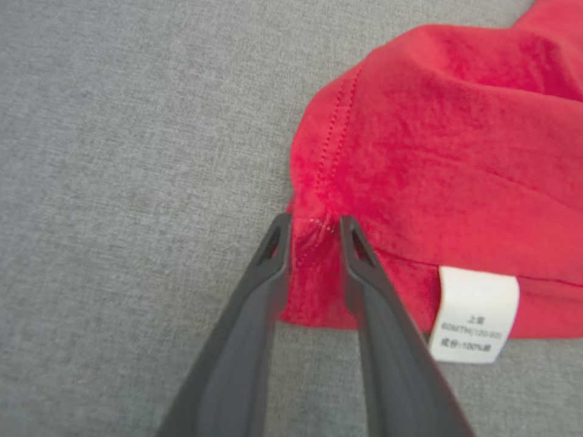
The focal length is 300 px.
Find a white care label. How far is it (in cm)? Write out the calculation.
Position in the image: (473, 315)
Endpoints: (467, 363), (480, 272)
Apparent span = sqrt((480 - 467)**2 + (363 - 272)**2) = 92 px
Actual span ~ 3.0 cm
Depth = focal length * actual span / apparent span = 300 * 3.0 / 92 = 9.8 cm
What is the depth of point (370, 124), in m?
0.107
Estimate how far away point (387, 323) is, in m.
0.066
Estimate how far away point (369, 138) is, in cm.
10.7
